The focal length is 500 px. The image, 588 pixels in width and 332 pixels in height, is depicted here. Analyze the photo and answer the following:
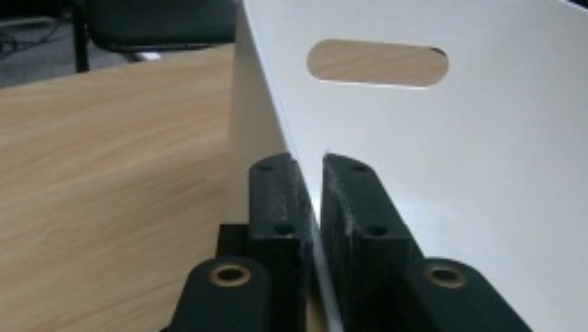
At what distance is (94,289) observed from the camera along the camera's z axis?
0.817ft

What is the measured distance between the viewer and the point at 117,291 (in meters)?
0.250

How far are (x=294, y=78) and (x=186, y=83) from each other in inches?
7.96

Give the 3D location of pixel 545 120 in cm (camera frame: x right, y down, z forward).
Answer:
(14.4, -2.6, 29.6)

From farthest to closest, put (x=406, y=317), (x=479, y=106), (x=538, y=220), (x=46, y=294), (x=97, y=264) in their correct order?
(x=479, y=106) > (x=538, y=220) > (x=97, y=264) > (x=46, y=294) > (x=406, y=317)

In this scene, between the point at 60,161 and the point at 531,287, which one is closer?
the point at 531,287

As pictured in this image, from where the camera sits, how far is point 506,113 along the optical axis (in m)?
0.309

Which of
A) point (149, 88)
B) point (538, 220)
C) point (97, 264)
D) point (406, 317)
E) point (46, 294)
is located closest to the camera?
point (406, 317)

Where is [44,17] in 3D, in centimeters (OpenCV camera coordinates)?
(-104.0, -62.0, 202.1)

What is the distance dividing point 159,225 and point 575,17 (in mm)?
264

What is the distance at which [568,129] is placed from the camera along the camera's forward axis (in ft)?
0.927

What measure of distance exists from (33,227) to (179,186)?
0.307 ft

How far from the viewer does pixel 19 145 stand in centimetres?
34.0

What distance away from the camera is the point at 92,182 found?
32.0cm

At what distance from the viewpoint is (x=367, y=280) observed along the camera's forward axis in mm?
78

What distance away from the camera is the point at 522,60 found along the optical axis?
0.301 m

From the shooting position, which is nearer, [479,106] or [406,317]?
[406,317]

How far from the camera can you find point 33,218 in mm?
284

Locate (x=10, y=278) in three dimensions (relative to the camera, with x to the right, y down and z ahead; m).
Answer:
(-0.148, 0.058, 0.246)

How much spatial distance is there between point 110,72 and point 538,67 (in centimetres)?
34.7

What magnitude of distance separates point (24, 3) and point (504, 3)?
2.129 m

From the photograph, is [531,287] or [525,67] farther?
[525,67]
